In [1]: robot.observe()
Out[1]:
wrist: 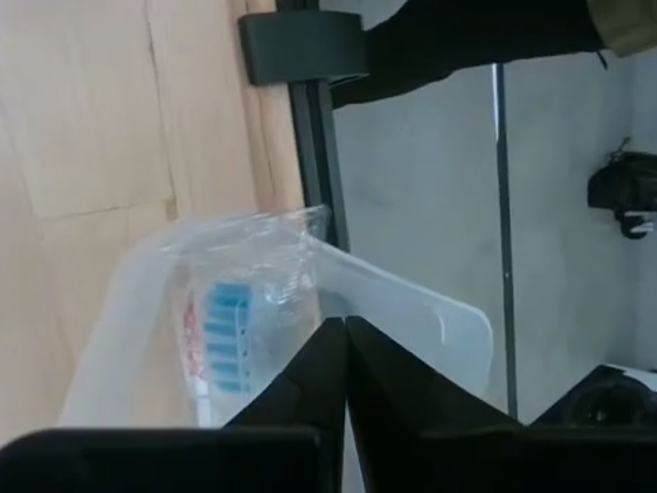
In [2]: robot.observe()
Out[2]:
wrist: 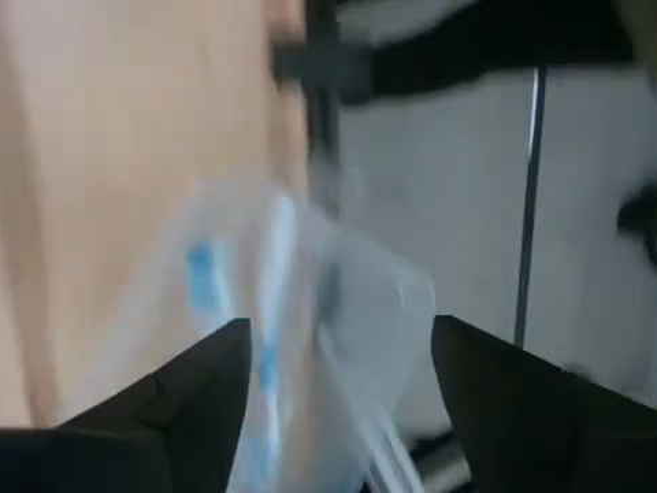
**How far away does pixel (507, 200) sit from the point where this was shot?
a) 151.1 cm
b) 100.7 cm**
a) 151.1 cm

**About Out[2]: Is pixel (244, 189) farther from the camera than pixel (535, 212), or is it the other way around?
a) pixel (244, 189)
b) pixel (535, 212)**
b) pixel (535, 212)

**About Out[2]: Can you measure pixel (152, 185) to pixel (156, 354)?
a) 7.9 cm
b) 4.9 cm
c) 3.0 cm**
a) 7.9 cm

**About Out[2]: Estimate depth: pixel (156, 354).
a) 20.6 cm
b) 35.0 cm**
a) 20.6 cm

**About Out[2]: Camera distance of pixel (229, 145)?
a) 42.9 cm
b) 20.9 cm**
b) 20.9 cm

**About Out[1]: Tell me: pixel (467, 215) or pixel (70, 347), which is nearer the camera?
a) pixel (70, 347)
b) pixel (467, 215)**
a) pixel (70, 347)

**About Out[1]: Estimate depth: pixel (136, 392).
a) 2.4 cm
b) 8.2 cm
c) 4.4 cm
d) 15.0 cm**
d) 15.0 cm

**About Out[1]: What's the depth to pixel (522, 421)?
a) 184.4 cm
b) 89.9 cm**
a) 184.4 cm

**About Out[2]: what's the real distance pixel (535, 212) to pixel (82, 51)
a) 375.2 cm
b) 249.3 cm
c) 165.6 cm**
c) 165.6 cm

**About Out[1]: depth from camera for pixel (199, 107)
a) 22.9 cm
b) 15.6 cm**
b) 15.6 cm

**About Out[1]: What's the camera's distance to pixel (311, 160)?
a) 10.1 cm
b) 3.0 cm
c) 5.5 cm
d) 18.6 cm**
d) 18.6 cm

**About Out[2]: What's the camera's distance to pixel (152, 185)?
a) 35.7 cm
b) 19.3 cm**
b) 19.3 cm

